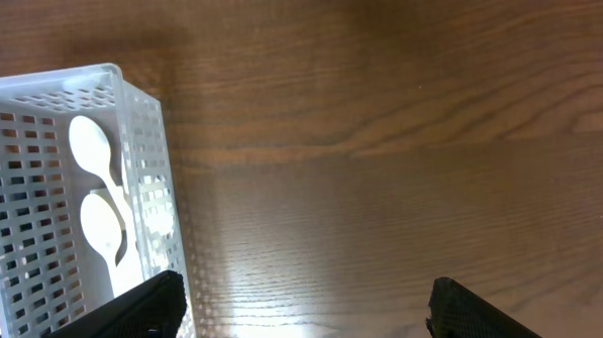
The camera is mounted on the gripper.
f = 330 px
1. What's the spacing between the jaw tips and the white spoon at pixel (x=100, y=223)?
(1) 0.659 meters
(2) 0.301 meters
2
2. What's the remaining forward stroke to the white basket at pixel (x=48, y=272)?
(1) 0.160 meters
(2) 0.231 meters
1
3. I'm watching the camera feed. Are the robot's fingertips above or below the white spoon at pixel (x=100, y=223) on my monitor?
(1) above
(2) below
2
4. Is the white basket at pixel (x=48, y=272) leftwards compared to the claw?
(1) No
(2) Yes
2
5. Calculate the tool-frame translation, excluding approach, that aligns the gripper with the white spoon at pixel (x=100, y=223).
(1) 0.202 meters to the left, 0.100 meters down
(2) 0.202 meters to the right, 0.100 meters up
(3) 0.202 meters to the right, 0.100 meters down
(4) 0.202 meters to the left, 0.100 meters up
1
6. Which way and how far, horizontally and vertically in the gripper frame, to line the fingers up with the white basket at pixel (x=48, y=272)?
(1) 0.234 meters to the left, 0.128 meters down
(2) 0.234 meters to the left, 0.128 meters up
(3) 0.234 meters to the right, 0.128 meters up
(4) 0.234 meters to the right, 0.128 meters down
1
